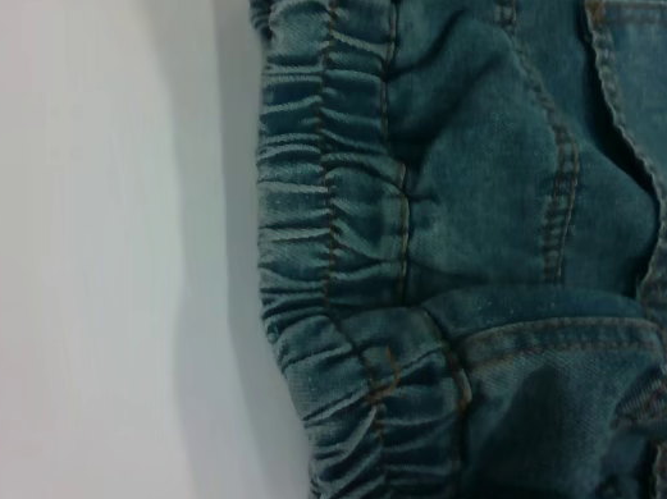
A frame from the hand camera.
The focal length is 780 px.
- depth at the point at (242,474): 0.210 metres
- depth at the point at (135,288): 0.205 metres
- depth at the point at (174,83): 0.219 metres
- depth at the point at (539,241): 0.242 metres
- depth at the point at (268,79): 0.213 metres
